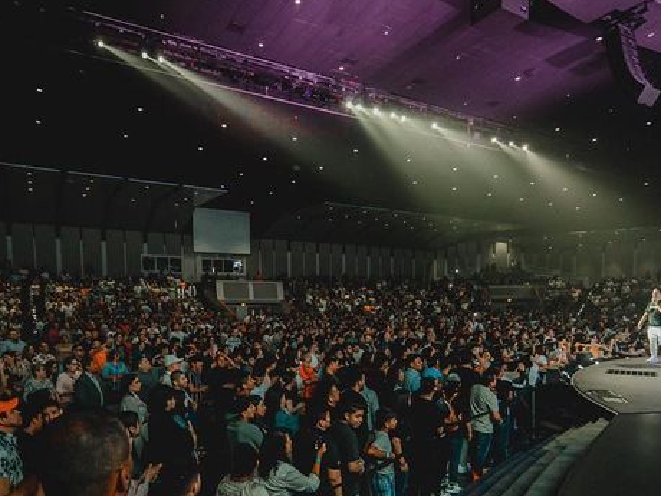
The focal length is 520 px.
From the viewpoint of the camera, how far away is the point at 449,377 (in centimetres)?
602

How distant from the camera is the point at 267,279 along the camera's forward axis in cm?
2684

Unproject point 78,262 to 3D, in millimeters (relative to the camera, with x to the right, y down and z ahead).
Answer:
(-10963, 957, 22686)

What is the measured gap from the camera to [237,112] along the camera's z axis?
43.9 feet

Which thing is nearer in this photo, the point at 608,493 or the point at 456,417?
the point at 608,493

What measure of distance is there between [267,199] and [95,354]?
1633cm

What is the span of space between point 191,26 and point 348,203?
47.6 ft

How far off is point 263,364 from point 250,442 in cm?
228

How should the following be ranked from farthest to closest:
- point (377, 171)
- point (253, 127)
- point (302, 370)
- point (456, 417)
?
point (377, 171)
point (253, 127)
point (302, 370)
point (456, 417)

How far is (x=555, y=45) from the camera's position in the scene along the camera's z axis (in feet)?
35.2

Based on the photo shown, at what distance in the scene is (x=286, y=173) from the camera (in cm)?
1933

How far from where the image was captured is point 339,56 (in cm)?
1145

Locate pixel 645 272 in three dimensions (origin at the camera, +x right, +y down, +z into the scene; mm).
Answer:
(15968, 1630, 26527)

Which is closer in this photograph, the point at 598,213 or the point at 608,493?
the point at 608,493

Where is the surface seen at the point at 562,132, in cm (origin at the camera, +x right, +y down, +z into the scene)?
(661, -298, 1574)

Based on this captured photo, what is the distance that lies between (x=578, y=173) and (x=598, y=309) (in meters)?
6.82

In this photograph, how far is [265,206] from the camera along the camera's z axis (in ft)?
80.2

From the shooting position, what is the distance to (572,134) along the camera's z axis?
15.8m

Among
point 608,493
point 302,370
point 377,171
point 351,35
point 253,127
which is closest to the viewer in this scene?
point 608,493

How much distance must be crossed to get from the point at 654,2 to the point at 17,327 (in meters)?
17.3

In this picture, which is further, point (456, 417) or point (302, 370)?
point (302, 370)

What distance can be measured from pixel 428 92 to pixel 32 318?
48.0 feet

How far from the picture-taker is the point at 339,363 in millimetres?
7043
